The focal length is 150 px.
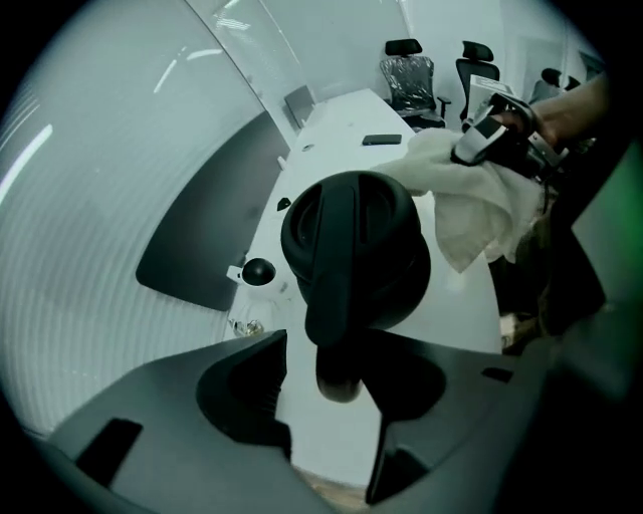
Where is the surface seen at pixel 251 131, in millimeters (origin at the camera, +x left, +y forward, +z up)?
(262, 448, 478)

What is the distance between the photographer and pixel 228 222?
0.382 metres

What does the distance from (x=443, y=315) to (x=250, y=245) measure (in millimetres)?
521

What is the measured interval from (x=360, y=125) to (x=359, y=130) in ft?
0.189

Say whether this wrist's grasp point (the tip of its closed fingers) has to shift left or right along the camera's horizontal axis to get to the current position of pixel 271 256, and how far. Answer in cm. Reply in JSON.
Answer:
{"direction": "left", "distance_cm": 14.5}

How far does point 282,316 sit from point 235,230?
28.1 centimetres

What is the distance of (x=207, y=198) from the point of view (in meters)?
0.319

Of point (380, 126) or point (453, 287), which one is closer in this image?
point (453, 287)

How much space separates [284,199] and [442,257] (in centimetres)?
49.3

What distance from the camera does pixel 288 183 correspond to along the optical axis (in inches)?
22.18

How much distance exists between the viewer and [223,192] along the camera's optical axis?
0.365 meters

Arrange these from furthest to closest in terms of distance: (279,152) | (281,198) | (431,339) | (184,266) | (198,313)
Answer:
(279,152) > (281,198) > (198,313) > (184,266) > (431,339)

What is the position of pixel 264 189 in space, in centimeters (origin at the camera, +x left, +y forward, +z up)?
(21.5, 53.4, 25.9)

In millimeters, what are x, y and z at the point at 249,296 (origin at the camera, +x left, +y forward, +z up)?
(189, 375, -106)

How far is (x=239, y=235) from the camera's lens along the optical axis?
420mm

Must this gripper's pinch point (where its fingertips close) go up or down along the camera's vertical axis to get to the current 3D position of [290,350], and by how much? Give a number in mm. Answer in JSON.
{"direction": "down", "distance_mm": 137}

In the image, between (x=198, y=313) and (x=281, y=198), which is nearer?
(x=198, y=313)

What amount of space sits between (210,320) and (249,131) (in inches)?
25.83

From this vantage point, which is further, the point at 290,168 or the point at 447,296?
the point at 290,168

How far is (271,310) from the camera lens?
0.332 metres

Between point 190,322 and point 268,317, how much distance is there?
22.1 cm

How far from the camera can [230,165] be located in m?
0.380

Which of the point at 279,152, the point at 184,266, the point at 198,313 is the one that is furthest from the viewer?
the point at 279,152

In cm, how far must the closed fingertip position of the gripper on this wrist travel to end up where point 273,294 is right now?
21.1

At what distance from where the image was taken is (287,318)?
310 mm

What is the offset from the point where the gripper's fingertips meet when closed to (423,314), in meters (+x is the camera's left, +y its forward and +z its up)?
(-0.166, 0.111, -0.045)

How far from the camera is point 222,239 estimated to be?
36.3cm
